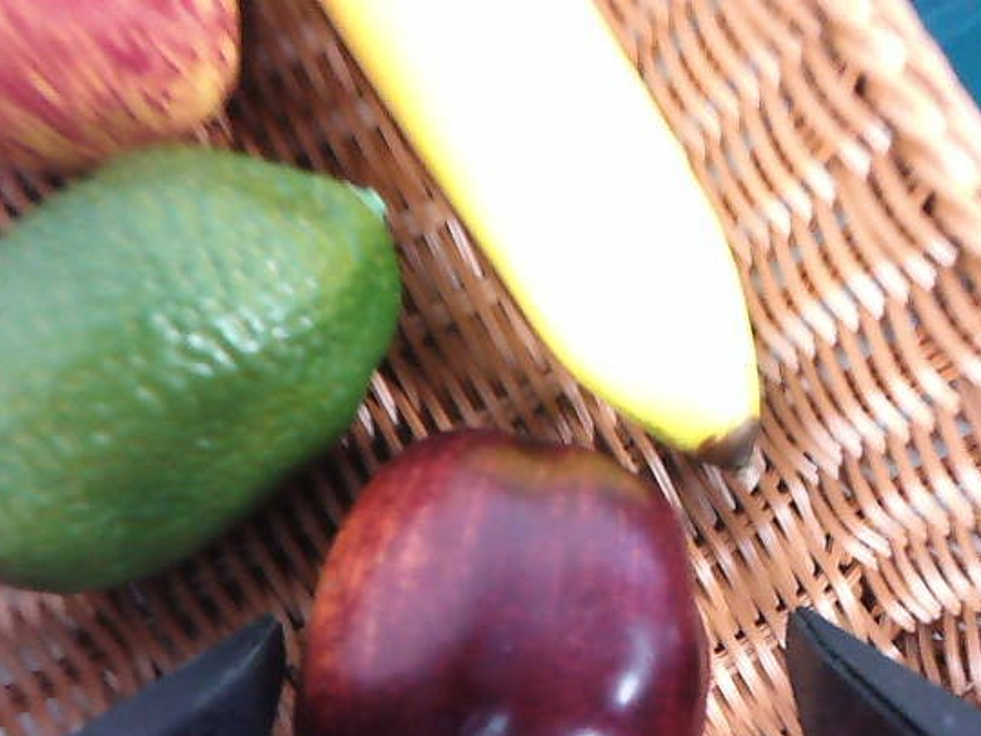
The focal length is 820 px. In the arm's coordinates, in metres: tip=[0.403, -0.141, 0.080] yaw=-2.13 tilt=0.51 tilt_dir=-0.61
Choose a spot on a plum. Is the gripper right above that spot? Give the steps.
Plum: at (507, 646)
Spot straight below the gripper: (545, 635)
Offset right in the picture ≈ -0.006 m
Offset up in the picture ≈ 0.000 m
Picture right, in the arm's axes = (cos(yaw), sin(yaw)) = (cos(-2.13), sin(-2.13)) = (-0.531, -0.848)
Picture up, in the arm's axes = (-sin(yaw), cos(yaw)) = (0.848, -0.531)
Move = offset right × picture right + offset up × picture up = -0.006 × (-0.531, -0.848) + 0.000 × (0.848, -0.531) = (0.003, 0.005) m
Goal = tip + move = (0.403, -0.141) + (0.003, 0.005) = (0.406, -0.136) m
Distance to move = √(0.003² + 0.005²) = 0.006 m
Lined up (within 0.02 m)? 0.006 < 0.02, so yes
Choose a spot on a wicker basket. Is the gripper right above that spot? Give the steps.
Wicker basket: at (925, 418)
Spot straight below the gripper: (545, 635)
Offset right in the picture ≈ 0.065 m
Offset up in the picture ≈ 0.034 m
Picture right, in the arm's axes = (cos(yaw), sin(yaw)) = (cos(-2.13), sin(-2.13)) = (-0.531, -0.848)
Picture up, in the arm's axes = (-sin(yaw), cos(yaw)) = (0.848, -0.531)
Move = offset right × picture right + offset up × picture up = 0.065 × (-0.531, -0.848) + 0.034 × (0.848, -0.531) = (-0.006, -0.073) m
Goal = tip + move = (0.403, -0.141) + (-0.006, -0.073) = (0.397, -0.214) m
Distance to move = √((-0.006)² + (-0.073)²) = 0.073 m
Lined up (within 0.02 m)? 0.073 ≥ 0.02, so no
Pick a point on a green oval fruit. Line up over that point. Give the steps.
Green oval fruit: at (144, 364)
Spot straight below the gripper: (545, 635)
Offset right in the picture ≈ -0.055 m
Offset up in the picture ≈ 0.039 m
Picture right, in the arm's axes = (cos(yaw), sin(yaw)) = (cos(-2.13), sin(-2.13)) = (-0.531, -0.848)
Picture up, in the arm's axes = (-sin(yaw), cos(yaw)) = (0.848, -0.531)
Move = offset right × picture right + offset up × picture up = -0.055 × (-0.531, -0.848) + 0.039 × (0.848, -0.531) = (0.062, 0.026) m
Goal = tip + move = (0.403, -0.141) + (0.062, 0.026) = (0.465, -0.115) m
Distance to move = √(0.062² + 0.026²) = 0.067 m
Already lined up (within 0.02 m)? 0.067 ≥ 0.02, so no
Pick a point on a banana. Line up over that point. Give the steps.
Banana: at (562, 218)
Spot straight below the gripper: (545, 635)
Offset right in the picture ≈ 0.003 m
Offset up in the picture ≈ 0.065 m
Picture right, in the arm's axes = (cos(yaw), sin(yaw)) = (cos(-2.13), sin(-2.13)) = (-0.531, -0.848)
Picture up, in the arm's axes = (-sin(yaw), cos(yaw)) = (0.848, -0.531)
Move = offset right × picture right + offset up × picture up = 0.003 × (-0.531, -0.848) + 0.065 × (0.848, -0.531) = (0.054, -0.037) m
Goal = tip + move = (0.403, -0.141) + (0.054, -0.037) = (0.457, -0.178) m
Distance to move = √(0.054² + (-0.037)²) = 0.065 m
Already lined up (within 0.02 m)? 0.065 ≥ 0.02, so no
